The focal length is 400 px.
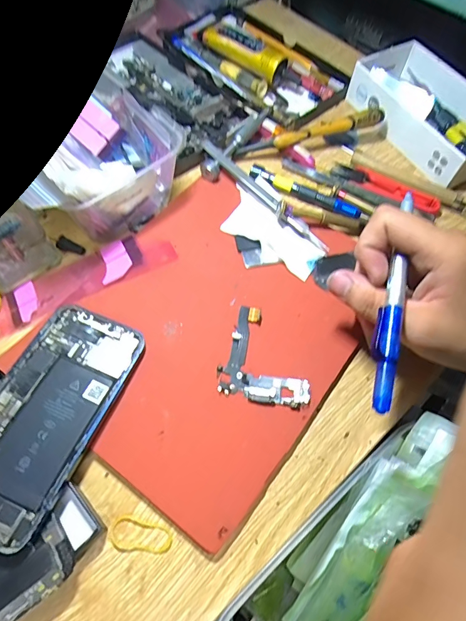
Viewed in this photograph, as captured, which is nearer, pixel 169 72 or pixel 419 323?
pixel 419 323

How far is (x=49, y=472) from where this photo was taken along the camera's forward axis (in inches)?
9.22

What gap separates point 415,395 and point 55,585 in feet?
0.832

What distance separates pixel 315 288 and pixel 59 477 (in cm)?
22.0

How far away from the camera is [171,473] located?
0.818ft

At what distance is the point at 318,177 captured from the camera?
1.236ft

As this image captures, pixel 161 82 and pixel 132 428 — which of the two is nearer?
pixel 132 428

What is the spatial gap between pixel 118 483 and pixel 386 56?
480 millimetres

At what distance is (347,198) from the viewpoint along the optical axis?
360 mm

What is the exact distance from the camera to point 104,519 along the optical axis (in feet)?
0.792

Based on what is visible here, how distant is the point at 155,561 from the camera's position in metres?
0.233

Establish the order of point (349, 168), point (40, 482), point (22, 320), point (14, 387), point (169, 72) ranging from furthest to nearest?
point (169, 72) > point (349, 168) > point (22, 320) > point (14, 387) > point (40, 482)

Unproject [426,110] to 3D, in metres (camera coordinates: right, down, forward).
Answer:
(0.208, -0.214, 0.425)

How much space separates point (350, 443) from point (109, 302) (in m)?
0.198

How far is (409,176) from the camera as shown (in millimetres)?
376

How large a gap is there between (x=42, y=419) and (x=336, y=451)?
0.627ft

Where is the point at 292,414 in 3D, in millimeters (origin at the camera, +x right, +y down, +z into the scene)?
(40, 70, 268)

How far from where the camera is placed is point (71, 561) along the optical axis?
0.713ft

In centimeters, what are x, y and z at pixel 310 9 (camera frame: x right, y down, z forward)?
(17.1, -66.3, 87.2)

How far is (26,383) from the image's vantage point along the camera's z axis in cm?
25.9

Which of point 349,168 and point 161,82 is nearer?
point 349,168

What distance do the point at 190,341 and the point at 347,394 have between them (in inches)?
4.72

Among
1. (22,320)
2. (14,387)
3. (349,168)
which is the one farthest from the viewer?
(349,168)
